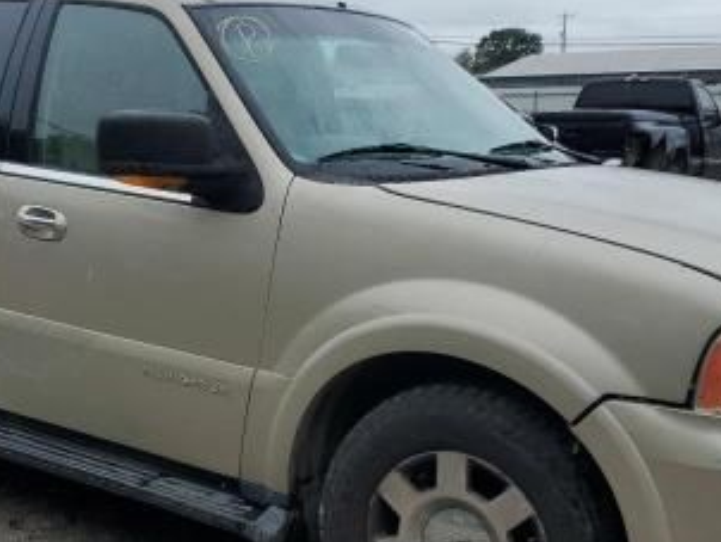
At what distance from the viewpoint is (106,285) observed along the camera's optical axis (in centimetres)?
384

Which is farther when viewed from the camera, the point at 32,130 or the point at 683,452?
the point at 32,130

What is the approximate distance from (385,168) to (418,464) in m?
0.90

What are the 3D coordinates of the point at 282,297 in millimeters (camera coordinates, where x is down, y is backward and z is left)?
(72, -3484, 213)

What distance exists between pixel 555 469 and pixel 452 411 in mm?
298

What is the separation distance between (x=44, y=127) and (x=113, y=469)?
1.13 metres

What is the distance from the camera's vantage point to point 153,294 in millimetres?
3728

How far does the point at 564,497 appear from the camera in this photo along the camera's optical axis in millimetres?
3030

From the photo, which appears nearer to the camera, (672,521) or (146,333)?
(672,521)

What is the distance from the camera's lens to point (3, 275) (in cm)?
411

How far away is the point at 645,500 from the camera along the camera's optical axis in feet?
9.65

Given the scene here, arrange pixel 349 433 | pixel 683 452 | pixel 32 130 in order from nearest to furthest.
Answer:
pixel 683 452
pixel 349 433
pixel 32 130

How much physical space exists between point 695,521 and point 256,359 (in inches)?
50.0

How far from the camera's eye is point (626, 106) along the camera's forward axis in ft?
64.1

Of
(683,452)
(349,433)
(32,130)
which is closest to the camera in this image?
(683,452)

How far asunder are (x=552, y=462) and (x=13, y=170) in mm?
2070

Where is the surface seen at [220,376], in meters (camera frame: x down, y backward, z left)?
(0.30, -3.61, 0.40)

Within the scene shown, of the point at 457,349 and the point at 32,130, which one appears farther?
the point at 32,130

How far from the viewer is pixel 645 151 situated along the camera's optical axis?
14.8 m

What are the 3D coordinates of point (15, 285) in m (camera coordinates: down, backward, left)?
(0.05, -4.08, 1.11)

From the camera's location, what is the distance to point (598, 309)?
119 inches

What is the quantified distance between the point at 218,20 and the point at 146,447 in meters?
1.32

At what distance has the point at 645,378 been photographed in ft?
9.70
